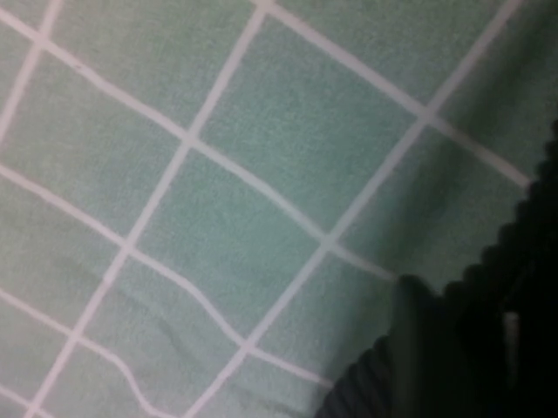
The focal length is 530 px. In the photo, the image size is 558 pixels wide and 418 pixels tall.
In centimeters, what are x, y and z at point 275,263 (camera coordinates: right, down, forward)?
(0.0, 1.3, 16.1)

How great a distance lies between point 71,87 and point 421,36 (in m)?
0.099

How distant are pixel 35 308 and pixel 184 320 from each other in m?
0.057

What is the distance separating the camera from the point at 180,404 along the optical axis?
0.189 m

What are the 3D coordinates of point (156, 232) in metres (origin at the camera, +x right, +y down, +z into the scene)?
(-0.038, 0.004, 0.167)

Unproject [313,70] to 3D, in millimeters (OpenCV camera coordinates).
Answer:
(9, -39, 139)

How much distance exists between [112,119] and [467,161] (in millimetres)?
101

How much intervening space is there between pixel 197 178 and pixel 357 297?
0.060m

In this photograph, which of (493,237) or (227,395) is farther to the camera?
(227,395)

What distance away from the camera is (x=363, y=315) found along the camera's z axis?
161 millimetres

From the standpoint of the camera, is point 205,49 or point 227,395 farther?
point 227,395

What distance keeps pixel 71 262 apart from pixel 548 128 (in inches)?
5.84

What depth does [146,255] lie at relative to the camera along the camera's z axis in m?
0.171

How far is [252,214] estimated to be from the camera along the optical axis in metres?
0.157

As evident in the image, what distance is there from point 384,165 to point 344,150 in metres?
0.012

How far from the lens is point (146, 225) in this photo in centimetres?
16.7

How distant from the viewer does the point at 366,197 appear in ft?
0.485

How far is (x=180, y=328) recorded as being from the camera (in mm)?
178

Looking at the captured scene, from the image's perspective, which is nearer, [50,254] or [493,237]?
[493,237]

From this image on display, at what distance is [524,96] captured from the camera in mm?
131

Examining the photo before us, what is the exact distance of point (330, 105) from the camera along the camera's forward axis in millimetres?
141
